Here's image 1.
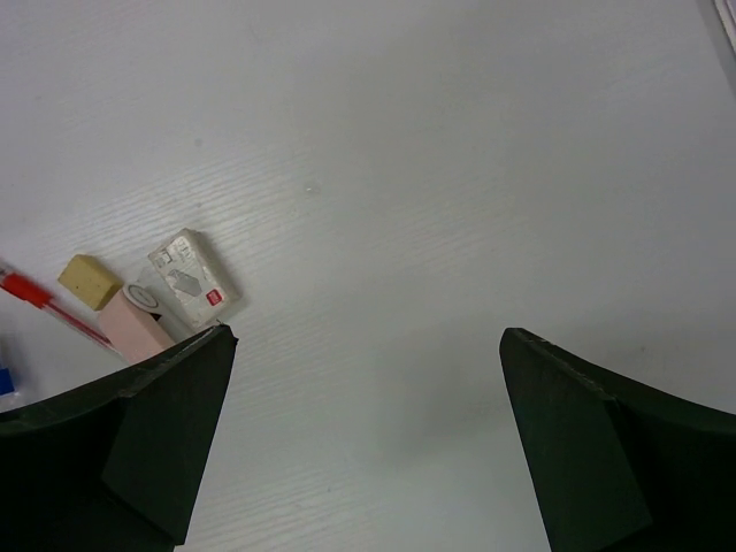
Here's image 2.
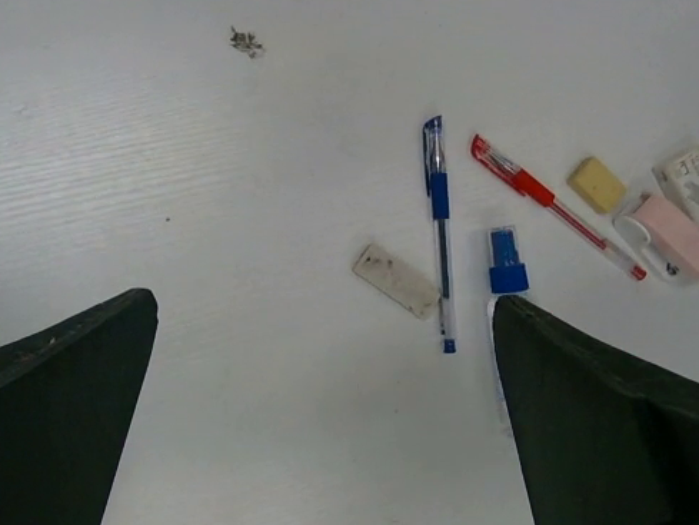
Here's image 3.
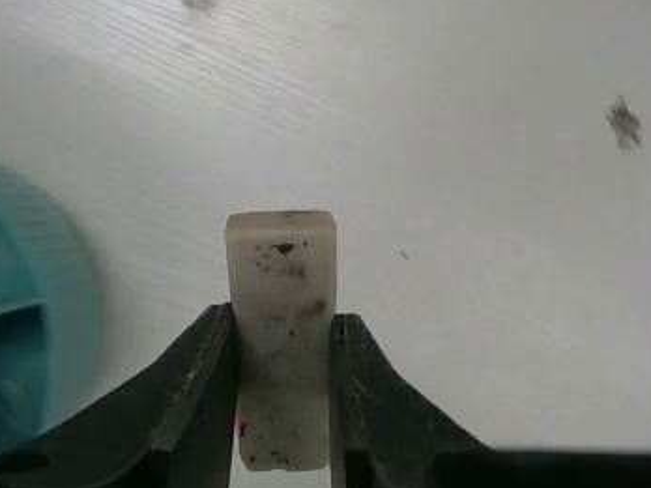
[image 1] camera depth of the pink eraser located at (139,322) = 26 cm
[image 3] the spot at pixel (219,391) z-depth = 12 cm
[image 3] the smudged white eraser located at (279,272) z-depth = 14 cm
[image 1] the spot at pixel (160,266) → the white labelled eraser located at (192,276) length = 2 cm
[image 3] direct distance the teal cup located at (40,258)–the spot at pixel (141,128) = 7 cm
